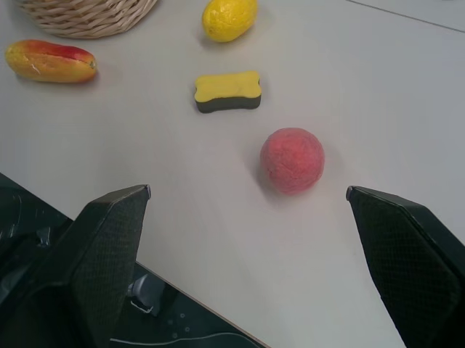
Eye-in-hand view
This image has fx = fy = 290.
Prompt: Suppose the image is mirrored top-to-bottom; is the yellow lemon then positioned lower in it than the yellow-and-black sponge?
Response: Yes

Prompt: Suppose the wrist-camera picture is spun 180 degrees. Of the yellow-and-black sponge or the yellow lemon, which ends up closer to the image's bottom?
Response: The yellow lemon

